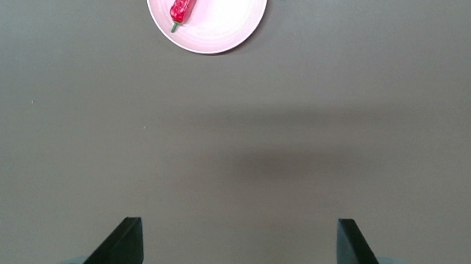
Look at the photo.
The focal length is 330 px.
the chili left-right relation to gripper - Left
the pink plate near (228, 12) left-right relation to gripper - Left
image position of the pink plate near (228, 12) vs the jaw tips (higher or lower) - Higher
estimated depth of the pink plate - 0.542 metres
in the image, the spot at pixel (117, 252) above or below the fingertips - Below
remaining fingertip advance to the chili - 0.381 metres
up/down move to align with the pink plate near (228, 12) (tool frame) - 0.175 metres up
